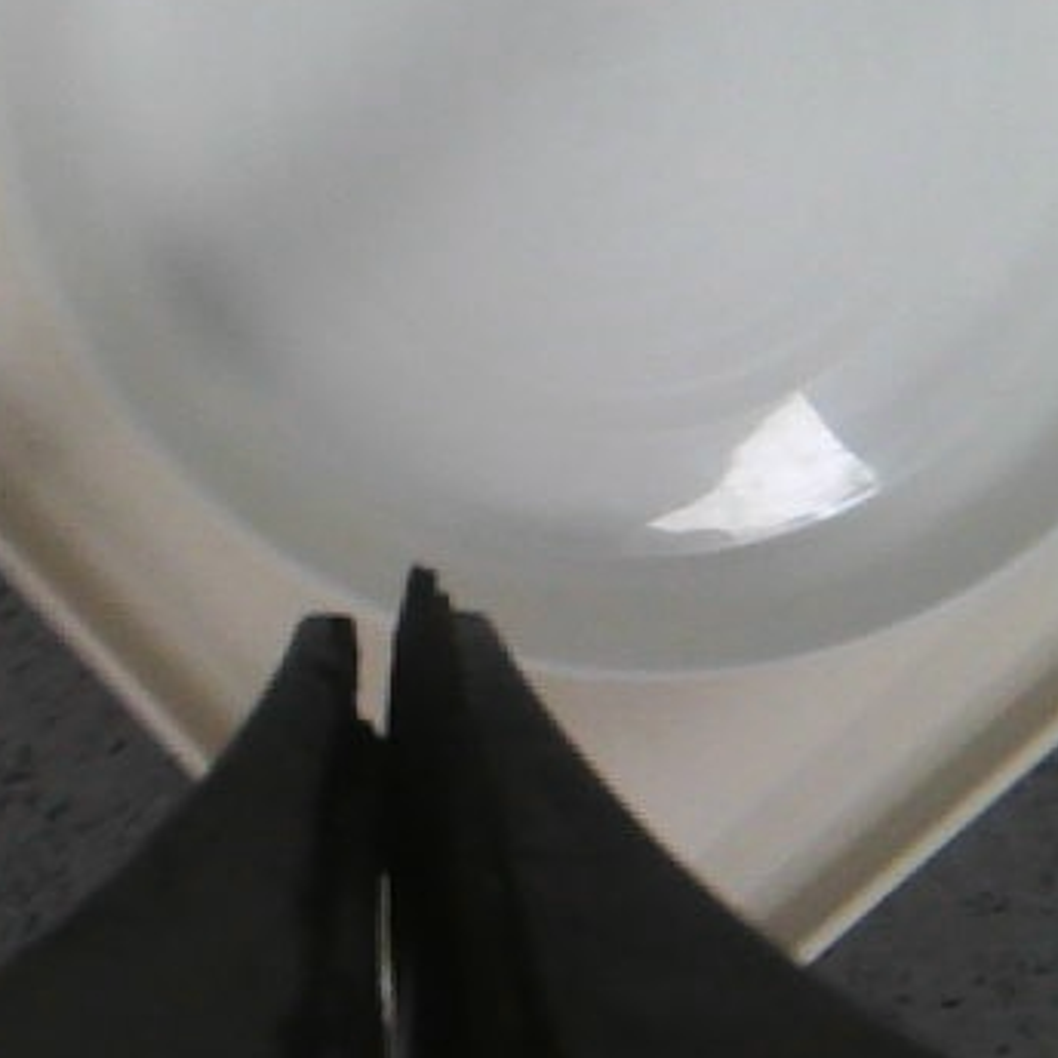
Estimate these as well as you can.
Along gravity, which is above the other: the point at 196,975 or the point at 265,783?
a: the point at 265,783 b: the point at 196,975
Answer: b
